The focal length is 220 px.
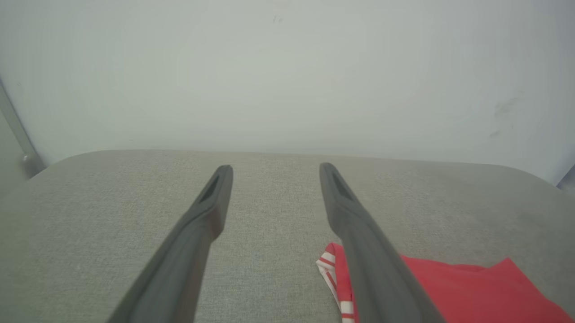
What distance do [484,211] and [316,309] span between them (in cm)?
33.4

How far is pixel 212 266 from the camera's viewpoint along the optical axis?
0.231 meters

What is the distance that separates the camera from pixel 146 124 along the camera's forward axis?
57.5cm

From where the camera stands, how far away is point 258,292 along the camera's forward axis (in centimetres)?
21.3

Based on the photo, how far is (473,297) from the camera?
216mm

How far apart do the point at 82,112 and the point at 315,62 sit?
1.973 feet

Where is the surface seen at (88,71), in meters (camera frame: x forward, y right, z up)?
(0.500, -0.465, 0.193)

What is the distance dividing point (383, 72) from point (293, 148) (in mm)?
315

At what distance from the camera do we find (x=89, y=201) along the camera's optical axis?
29.7 cm

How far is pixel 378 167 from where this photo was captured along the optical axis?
1.480 feet

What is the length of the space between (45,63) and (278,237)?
66.6 centimetres

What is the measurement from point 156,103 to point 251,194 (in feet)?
1.299

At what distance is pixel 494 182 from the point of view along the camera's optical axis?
44.4 cm

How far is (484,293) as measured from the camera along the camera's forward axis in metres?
0.219

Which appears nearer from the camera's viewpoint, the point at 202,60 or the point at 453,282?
the point at 453,282

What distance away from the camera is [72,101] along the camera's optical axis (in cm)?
52.7

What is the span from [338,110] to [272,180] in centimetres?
33.0

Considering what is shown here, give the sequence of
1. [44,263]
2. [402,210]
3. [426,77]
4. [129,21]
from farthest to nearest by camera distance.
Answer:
[426,77]
[129,21]
[402,210]
[44,263]

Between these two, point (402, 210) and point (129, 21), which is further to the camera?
point (129, 21)

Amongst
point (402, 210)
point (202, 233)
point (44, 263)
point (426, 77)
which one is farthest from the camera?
point (426, 77)

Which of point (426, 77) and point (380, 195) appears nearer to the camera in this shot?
point (380, 195)

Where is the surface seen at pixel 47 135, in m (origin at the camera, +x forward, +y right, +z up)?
(0.562, -0.641, 0.047)

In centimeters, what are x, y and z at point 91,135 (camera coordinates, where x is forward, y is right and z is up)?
(57.3, -52.1, 4.7)
